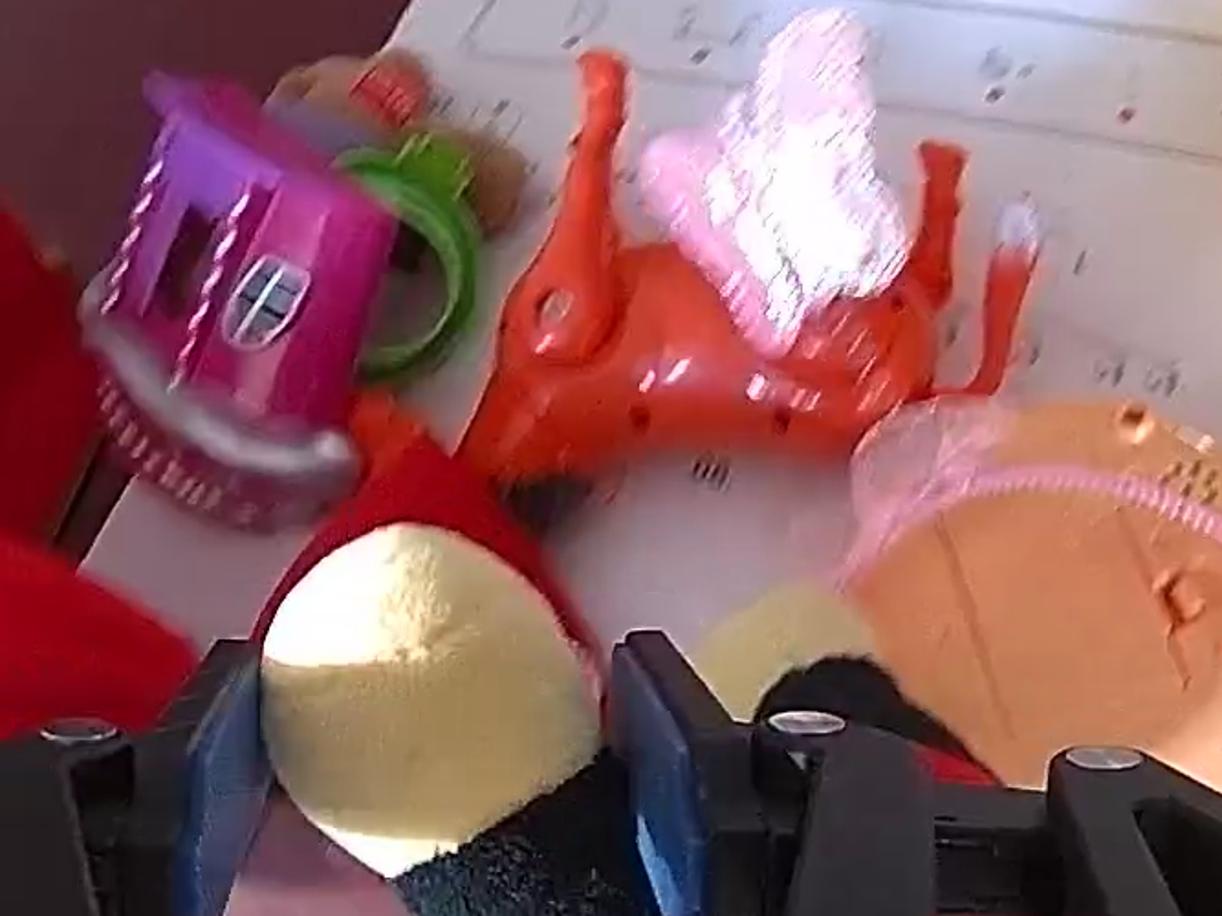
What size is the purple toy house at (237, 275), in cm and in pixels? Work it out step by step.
True size ~ 10.6 cm
Endpoints: (201, 510), (263, 108)
Apparent size = sqrt((263 - 201)**2 + (510 - 108)**2) = 407 px
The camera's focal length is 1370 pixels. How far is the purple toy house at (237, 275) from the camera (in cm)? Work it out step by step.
Depth = focal length * true size / apparent size = 1370 * 10.6 / 407 = 35.7 cm
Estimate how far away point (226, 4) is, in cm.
57.3
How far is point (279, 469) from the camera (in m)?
0.332
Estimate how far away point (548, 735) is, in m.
0.125
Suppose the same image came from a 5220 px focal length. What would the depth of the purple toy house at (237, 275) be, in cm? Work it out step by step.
Depth = focal length * true size / apparent size = 5220 * 10.6 / 407 = 136.0 cm
